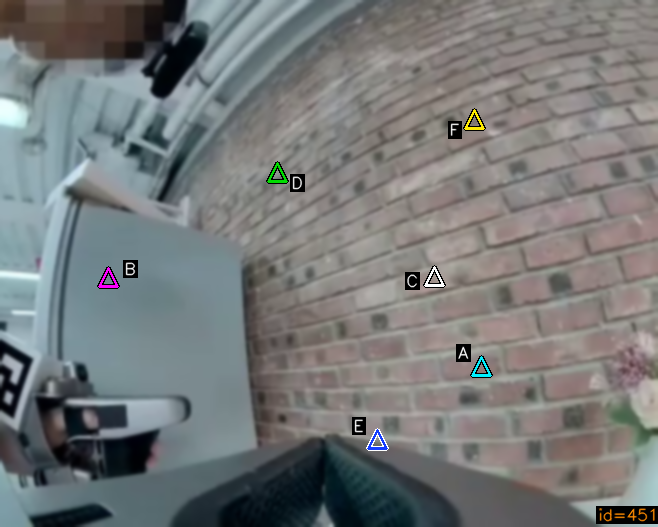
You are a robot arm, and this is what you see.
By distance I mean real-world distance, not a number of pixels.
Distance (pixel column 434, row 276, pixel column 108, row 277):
75.1 cm.
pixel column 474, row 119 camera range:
50.9 cm.
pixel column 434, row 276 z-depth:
49.2 cm.
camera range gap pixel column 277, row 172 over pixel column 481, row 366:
53.8 cm.
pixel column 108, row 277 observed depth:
46.4 cm.
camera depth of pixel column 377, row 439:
46.6 cm.
